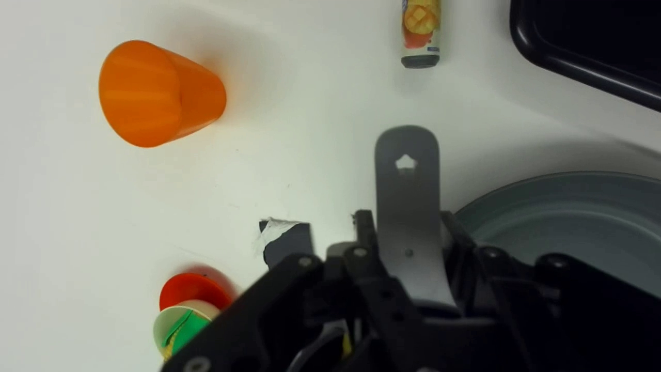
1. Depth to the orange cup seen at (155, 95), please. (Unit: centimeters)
34.0 centimeters
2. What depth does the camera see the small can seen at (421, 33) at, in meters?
0.266 meters
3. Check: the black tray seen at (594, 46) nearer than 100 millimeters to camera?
nope
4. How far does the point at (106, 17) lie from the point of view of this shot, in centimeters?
37.3 centimeters
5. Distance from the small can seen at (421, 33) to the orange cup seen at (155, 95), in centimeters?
23.4 centimeters
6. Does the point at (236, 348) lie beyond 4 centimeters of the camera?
yep
